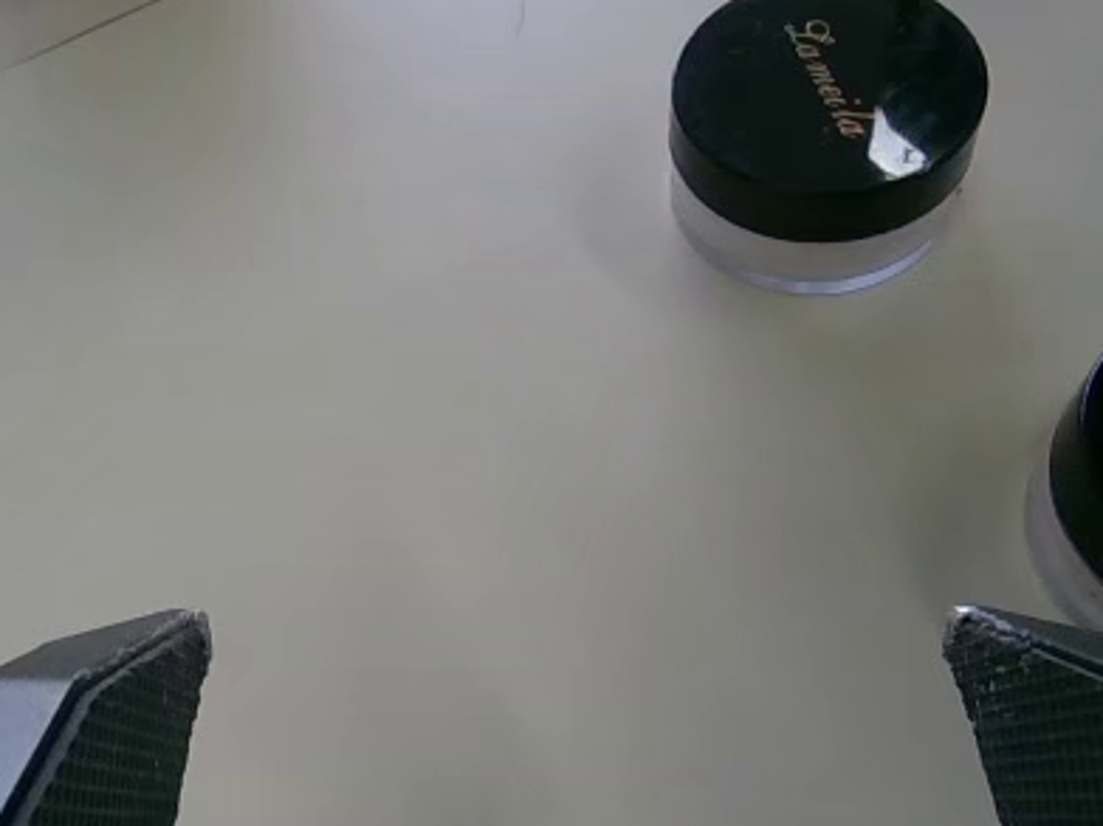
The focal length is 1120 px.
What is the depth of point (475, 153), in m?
0.227
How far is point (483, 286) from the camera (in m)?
0.211
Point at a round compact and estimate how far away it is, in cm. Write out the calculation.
Pixel: (833, 88)
Edge pixels: (672, 108), (967, 157)
Size in pixels = √((967 - 672)² + (157 - 108)²) = 299 px
True size ≈ 4.9 cm
Distance from the camera = focal length · true size / size in pixels = 1120 · 4.9 / 299 = 18.4 cm
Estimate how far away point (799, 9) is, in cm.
19.5
